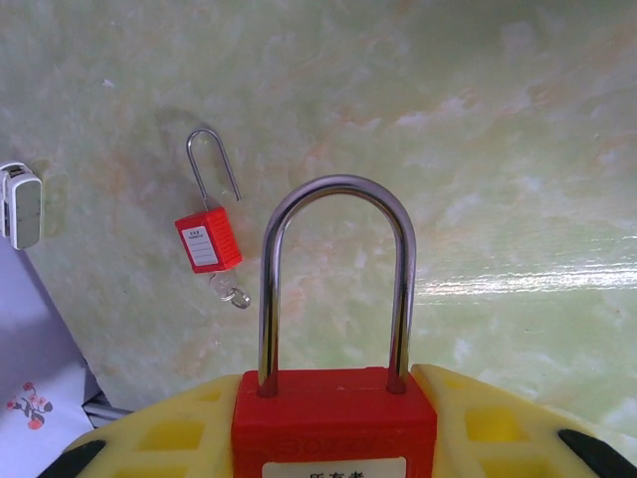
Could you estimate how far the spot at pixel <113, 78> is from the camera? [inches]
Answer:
11.9 in
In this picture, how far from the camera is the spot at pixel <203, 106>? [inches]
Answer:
10.6 in
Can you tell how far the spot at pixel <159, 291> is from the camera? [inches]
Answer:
15.1 in
